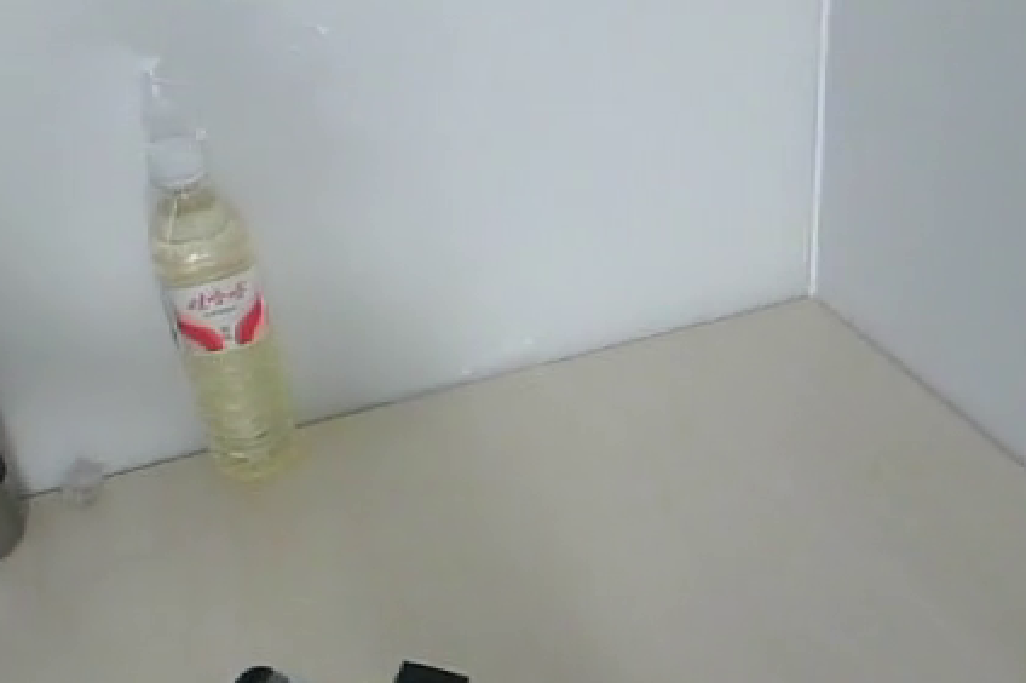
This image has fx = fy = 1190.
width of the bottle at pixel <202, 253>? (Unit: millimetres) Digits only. 60
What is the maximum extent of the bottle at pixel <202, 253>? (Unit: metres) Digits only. 0.260
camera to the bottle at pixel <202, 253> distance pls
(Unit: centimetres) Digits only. 72.4
